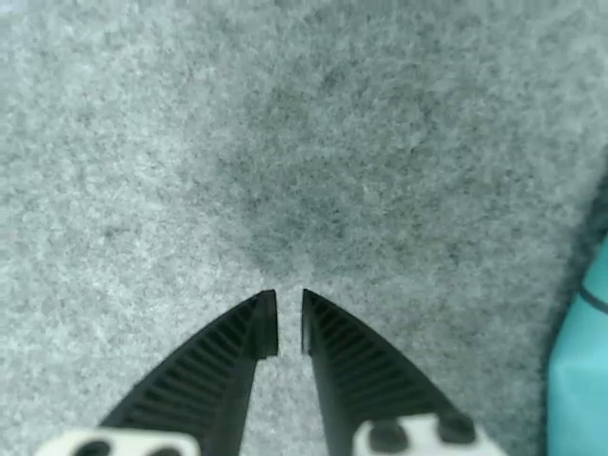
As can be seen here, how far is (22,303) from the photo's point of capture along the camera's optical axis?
0.453 ft

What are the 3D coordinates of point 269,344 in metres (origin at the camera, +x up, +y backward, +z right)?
(-0.031, -0.116, -0.009)

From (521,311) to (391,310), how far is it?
0.135ft

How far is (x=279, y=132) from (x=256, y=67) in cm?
1.8

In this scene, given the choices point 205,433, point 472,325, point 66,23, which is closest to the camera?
point 205,433

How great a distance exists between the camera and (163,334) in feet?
0.461

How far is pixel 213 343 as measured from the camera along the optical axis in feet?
0.336

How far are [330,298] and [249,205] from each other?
0.129 feet

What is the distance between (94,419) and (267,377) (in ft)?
0.205

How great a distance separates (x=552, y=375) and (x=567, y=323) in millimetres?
18

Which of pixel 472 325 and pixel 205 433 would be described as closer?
pixel 205 433

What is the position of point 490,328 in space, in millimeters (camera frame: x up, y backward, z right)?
(-32, -140, 61)

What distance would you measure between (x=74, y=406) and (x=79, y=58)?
0.113 metres

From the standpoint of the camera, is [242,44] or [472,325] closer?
[242,44]

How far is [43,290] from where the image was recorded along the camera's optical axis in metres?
0.137

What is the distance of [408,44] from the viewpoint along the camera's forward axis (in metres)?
0.117

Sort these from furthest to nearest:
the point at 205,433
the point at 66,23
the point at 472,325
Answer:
the point at 472,325
the point at 66,23
the point at 205,433

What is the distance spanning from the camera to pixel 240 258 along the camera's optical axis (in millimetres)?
134

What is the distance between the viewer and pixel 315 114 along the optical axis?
12.2 centimetres

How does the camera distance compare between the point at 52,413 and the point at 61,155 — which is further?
the point at 52,413

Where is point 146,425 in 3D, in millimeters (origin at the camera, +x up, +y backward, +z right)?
(-36, -79, -29)

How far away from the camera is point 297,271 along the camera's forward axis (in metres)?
0.135

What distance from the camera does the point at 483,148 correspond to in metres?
0.125
